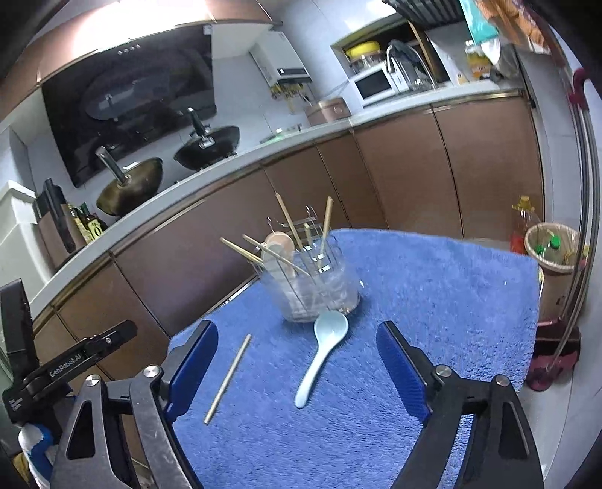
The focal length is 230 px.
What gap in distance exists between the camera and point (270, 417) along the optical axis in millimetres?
246

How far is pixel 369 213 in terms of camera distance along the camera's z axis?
1.150 m

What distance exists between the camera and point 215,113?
1.100m

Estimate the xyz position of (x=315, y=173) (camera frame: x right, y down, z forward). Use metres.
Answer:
(0.074, -0.364, 0.905)

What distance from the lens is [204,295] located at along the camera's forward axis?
0.664 metres

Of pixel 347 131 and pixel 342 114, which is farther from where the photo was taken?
pixel 342 114

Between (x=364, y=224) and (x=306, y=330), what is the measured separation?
0.876 m

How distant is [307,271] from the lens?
0.327 meters

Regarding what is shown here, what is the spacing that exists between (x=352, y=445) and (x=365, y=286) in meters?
0.278

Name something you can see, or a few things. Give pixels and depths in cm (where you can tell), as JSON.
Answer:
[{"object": "blue towel", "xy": [432, 301], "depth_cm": 29.8}, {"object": "waste bin", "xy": [553, 256]}, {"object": "clear utensil holder", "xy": [314, 285]}, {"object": "microwave", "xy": [374, 85], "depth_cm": 117.8}, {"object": "pale blue spoon", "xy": [320, 357], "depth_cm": 29.7}]

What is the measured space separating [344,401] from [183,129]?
140.8cm

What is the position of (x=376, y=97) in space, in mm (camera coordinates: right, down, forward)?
(548, -1145, 1237)

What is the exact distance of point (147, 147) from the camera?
0.936m

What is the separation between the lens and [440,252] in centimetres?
37.7

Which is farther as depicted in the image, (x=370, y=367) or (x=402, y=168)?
(x=402, y=168)

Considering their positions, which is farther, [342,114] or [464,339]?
[342,114]

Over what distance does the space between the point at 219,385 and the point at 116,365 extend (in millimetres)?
452

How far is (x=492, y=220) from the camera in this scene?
0.766 metres
